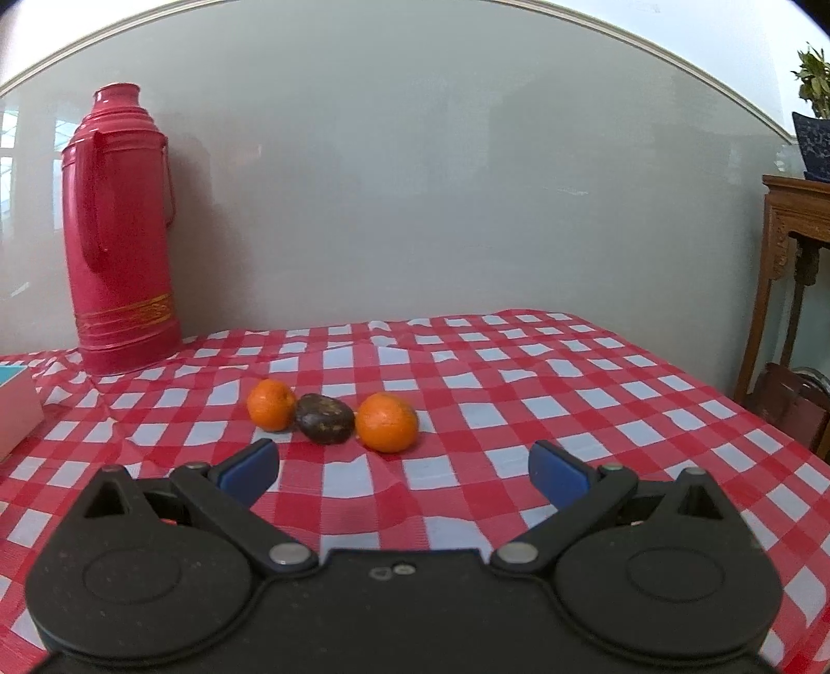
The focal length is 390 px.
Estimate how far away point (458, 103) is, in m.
0.478
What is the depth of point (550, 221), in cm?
55.6
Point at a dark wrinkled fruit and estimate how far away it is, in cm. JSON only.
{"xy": [327, 420], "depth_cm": 25.7}
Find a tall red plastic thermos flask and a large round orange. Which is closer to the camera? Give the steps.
Tall red plastic thermos flask: pixel (116, 167), depth ≈ 30.3 cm
Large round orange: pixel (384, 420), depth ≈ 24.4 cm
Comparison: 24.4 < 30.3
Closer to the camera: large round orange
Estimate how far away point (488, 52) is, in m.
0.453
